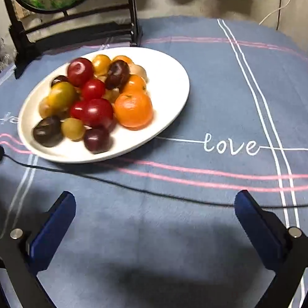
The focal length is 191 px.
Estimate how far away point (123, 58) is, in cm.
29.5
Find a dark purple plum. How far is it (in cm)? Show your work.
Location: (117, 73)
Endpoints: (107, 70), (128, 81)
Apparent span = √((128 − 107)² + (81 − 70)²) = 24 px
Real span ≈ 2.9 cm
Depth = focal length × real span / apparent span = 191 × 2.9 / 24 = 23.1 cm
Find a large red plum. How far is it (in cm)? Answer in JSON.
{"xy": [80, 70], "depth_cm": 22.6}
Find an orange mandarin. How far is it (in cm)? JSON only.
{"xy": [133, 109], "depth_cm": 20.9}
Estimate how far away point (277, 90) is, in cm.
25.1
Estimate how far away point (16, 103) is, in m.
0.297
